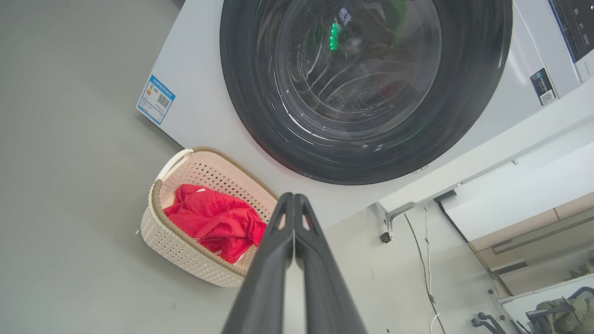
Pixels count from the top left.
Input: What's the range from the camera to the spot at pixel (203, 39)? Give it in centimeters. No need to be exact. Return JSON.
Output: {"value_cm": 41}
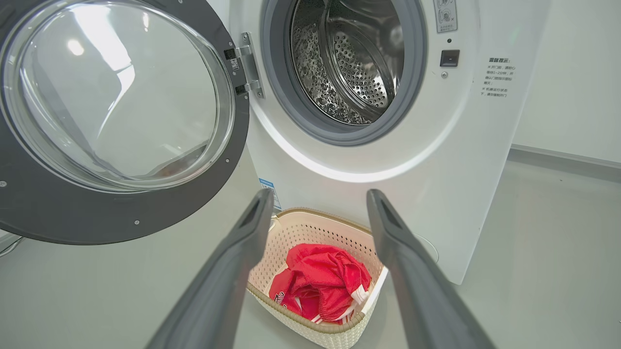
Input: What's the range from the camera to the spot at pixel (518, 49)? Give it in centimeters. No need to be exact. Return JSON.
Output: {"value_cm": 25}
